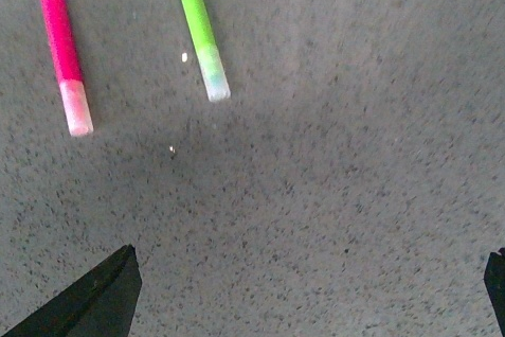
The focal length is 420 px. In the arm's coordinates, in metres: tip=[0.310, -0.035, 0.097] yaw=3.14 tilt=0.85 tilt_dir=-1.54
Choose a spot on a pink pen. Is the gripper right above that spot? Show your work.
Pink pen: pixel (60, 35)
Where the gripper would land: (290, 288)
Gap right in the image ≈ -0.163 m
Gap up in the image ≈ 0.168 m
Image right, in the arm's axes = (cos(yaw), sin(yaw)) = (cos(3.14), sin(3.14)) = (-1.000, 0.002)
Image up, in the arm's axes = (-sin(yaw), cos(yaw)) = (-0.002, -1.000)
Move = gap right * image right + gap up * image up = -0.163 * (-1.000, 0.002) + 0.168 * (-0.002, -1.000) = (0.163, -0.168) m
New position = tip + move = (0.310, -0.035) + (0.163, -0.168) = (0.473, -0.203) m
Distance to move = sqrt(0.163^2 + (-0.168)^2) = 0.234 m
Lined up (within 0.02 m)? 0.234 >= 0.02, so no
